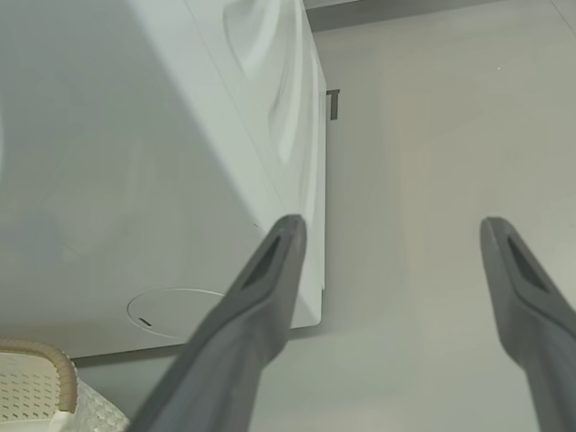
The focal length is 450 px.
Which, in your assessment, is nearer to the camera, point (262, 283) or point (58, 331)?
point (262, 283)

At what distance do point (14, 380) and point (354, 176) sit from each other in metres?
0.434

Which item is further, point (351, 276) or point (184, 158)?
point (351, 276)

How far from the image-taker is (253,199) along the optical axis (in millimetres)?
328

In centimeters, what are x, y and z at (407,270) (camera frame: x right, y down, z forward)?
(13.8, 6.4, 51.3)

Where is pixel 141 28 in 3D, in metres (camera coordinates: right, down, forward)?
(-0.069, -0.089, 0.221)

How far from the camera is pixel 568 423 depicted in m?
0.057

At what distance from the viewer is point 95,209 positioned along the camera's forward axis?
32.4 centimetres

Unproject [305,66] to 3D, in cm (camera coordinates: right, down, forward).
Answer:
(2.2, -19.8, 58.7)

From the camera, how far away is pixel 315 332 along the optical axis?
49.9 centimetres

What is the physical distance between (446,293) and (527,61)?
1.560 feet

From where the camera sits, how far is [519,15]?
2.598ft

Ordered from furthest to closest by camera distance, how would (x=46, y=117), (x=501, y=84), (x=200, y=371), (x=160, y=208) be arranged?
(x=501, y=84)
(x=160, y=208)
(x=46, y=117)
(x=200, y=371)

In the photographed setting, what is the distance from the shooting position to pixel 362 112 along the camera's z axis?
2.379ft

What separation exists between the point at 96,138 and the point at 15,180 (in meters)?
0.068

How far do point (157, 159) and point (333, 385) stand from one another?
293 millimetres

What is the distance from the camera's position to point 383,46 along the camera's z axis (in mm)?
839

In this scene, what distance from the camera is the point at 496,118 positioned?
0.633 metres

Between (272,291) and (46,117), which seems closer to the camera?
(272,291)

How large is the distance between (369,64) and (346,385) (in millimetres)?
586

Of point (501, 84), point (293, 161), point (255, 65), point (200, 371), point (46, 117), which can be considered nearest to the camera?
point (200, 371)

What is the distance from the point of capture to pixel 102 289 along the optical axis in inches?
16.15

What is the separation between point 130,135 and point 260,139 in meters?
0.112
